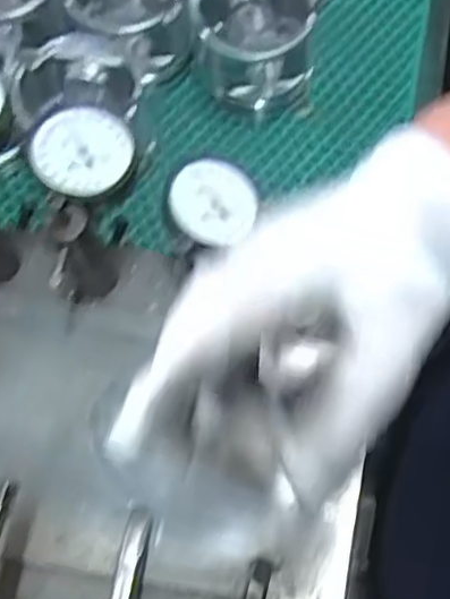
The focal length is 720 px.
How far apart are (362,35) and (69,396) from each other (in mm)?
496

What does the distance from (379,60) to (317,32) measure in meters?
0.065

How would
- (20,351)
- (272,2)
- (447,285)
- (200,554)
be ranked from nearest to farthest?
(447,285)
(200,554)
(20,351)
(272,2)

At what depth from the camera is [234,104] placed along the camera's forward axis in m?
0.667

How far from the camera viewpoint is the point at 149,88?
689mm

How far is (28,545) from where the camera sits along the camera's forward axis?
392mm

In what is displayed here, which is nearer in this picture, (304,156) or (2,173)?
(2,173)

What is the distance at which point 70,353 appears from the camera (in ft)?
1.403

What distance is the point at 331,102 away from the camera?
2.265 ft

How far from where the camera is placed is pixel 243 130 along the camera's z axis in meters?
0.669

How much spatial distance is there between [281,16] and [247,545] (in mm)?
464

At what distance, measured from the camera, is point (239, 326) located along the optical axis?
0.233 meters

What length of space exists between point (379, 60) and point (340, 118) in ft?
0.266

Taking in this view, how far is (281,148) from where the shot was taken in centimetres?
66.0

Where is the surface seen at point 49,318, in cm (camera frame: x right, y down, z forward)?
(-10.1, 1.3, 43.6)

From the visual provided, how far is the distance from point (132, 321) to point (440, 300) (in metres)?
0.226

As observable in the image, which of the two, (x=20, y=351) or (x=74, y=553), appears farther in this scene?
(x=20, y=351)

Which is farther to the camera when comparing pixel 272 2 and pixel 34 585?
pixel 272 2

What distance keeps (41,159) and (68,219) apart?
38 mm

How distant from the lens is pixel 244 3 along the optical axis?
0.652m

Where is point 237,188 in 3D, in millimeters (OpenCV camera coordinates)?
(8, -62, 429)

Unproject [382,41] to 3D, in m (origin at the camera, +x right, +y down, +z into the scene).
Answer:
(0.153, -0.244, 0.726)

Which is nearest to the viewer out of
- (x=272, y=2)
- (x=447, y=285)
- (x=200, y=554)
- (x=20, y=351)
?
(x=447, y=285)
